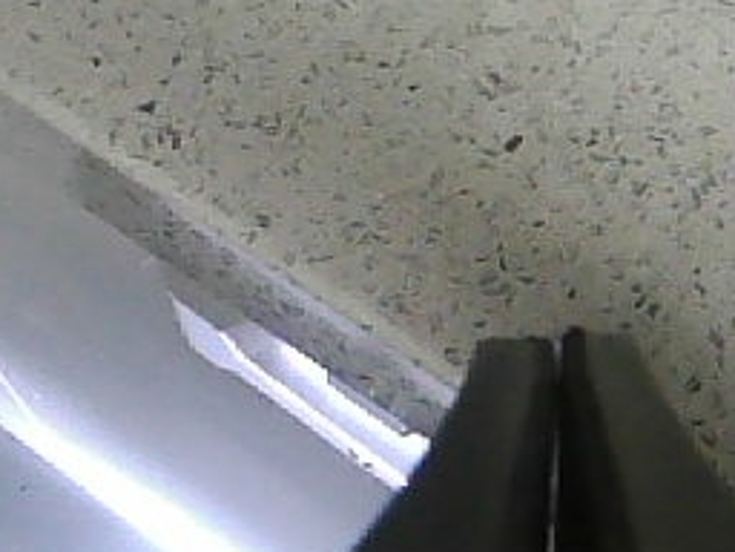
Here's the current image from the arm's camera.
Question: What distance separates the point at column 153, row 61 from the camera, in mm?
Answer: 264 mm.

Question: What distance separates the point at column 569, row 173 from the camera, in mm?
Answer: 250 mm.

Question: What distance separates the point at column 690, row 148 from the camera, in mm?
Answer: 251 mm.

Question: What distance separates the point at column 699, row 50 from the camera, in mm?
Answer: 259 mm.

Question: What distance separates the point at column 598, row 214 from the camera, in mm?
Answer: 246 mm.

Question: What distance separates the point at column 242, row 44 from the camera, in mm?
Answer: 264 mm.

